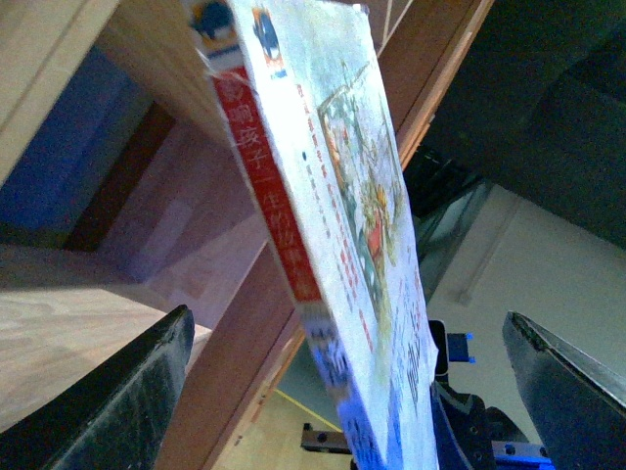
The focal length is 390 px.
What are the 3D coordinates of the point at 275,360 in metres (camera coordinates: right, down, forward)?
(-0.062, 0.200, 0.649)

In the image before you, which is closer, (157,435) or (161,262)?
(157,435)

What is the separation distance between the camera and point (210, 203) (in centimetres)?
73.1

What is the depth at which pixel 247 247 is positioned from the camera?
699mm

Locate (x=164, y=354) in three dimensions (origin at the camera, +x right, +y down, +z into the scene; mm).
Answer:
(-32, 25, 84)

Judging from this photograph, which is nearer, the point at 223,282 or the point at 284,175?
the point at 284,175

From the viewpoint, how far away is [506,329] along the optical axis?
10.0cm

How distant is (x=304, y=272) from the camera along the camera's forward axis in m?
0.08

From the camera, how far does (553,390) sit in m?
0.08

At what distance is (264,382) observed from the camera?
65.8 cm

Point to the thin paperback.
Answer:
(333,196)

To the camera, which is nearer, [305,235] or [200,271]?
[305,235]

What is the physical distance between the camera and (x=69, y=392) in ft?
0.23

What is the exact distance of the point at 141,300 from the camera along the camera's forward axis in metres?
0.63

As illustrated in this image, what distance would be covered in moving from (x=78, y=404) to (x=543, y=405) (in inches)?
3.69

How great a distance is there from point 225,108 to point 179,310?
0.05 metres
